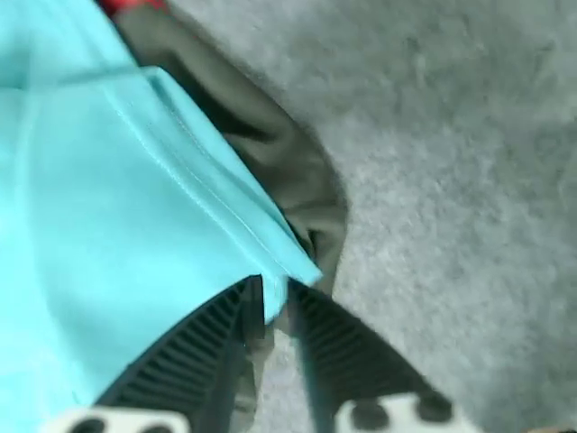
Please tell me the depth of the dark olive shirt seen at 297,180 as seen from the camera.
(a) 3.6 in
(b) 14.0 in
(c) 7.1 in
c
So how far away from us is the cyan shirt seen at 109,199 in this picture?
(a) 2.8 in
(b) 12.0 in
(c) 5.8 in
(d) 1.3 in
c
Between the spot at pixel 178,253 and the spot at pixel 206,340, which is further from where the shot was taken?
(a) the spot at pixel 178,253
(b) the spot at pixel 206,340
a
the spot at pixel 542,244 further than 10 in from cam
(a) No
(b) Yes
a
